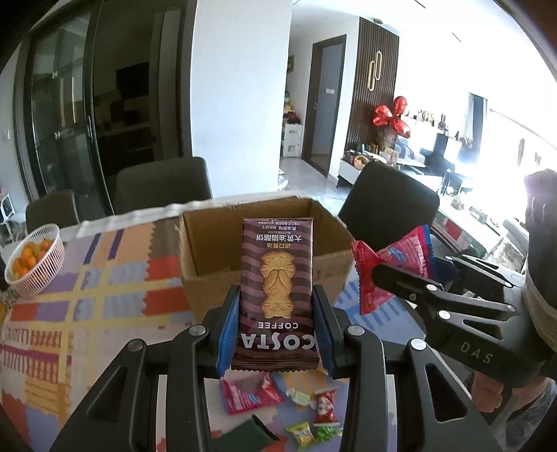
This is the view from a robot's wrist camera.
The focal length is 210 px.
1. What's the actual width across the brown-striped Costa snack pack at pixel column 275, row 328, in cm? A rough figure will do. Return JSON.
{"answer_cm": 4}
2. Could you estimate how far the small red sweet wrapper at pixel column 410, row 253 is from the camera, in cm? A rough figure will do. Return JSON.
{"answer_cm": 14}
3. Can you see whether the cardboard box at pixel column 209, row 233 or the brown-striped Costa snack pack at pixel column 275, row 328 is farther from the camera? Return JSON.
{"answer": "cardboard box"}
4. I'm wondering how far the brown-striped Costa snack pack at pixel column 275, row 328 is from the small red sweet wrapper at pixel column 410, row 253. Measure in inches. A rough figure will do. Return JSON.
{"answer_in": 5}
